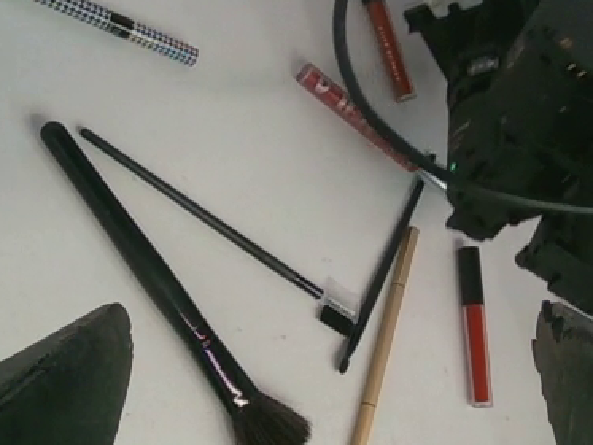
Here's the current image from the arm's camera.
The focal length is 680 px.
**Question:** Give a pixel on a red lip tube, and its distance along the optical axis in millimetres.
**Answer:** (474,345), 435 mm

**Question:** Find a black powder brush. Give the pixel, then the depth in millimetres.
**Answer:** (169,305), 308 mm

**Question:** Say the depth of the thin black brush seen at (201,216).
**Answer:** 333 mm

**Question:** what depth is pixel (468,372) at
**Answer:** 436 mm

